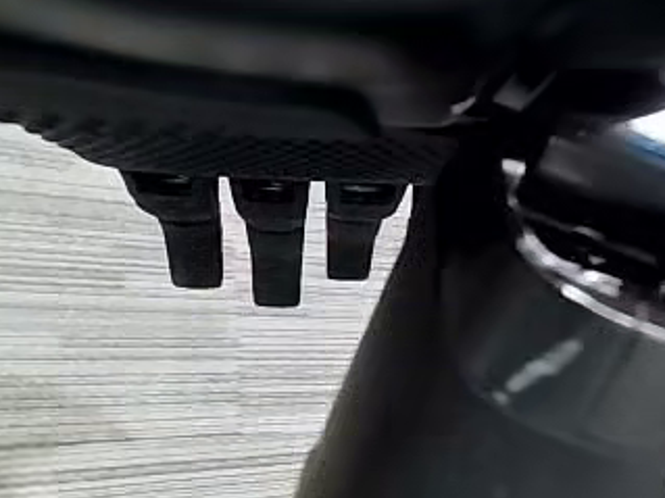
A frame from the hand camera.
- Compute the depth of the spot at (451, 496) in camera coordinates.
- 3 in
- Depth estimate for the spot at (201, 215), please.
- 5 in
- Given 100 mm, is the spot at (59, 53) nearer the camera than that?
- yes
